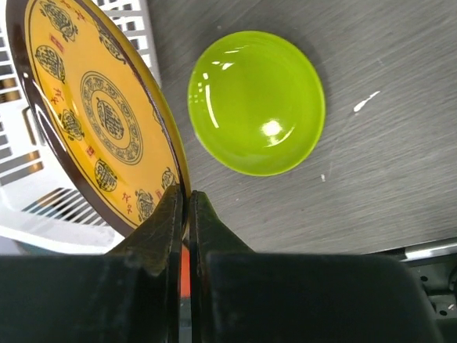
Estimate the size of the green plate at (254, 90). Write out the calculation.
Actual size ≈ 14.8 cm
Edge pixels: (256, 31), (256, 175)
Size in the image = 175 − 31 = 144 px
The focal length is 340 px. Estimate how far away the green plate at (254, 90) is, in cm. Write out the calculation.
Distance = focal length × actual size / size in the image = 340 × 14.8 / 144 = 34.9 cm
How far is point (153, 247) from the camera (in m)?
0.081
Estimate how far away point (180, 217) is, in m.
0.107
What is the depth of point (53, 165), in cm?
56.8
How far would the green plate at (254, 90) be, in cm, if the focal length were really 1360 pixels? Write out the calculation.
Distance = focal length × actual size / size in the image = 1360 × 14.8 / 144 = 139.8 cm
